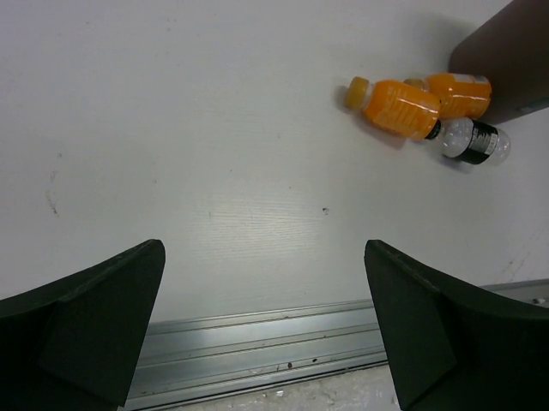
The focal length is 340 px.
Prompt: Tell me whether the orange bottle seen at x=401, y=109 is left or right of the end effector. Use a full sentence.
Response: Relative to my fingers, the orange bottle seen at x=401, y=109 is on my right.

